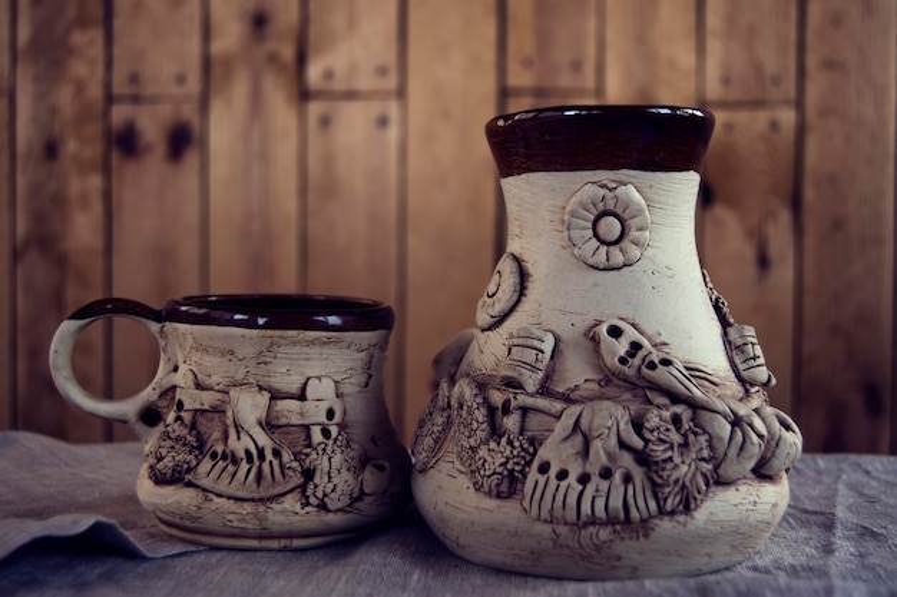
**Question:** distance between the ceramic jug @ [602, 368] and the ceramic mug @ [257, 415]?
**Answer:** Around 13.0 cm

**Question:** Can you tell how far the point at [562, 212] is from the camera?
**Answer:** Around 56.9 cm

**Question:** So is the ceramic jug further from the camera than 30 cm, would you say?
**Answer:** Yep

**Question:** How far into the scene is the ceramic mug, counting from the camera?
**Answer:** Around 58.1 cm

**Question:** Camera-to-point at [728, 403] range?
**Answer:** Around 54.8 cm

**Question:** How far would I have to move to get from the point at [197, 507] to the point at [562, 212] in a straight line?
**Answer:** Around 17.3 cm

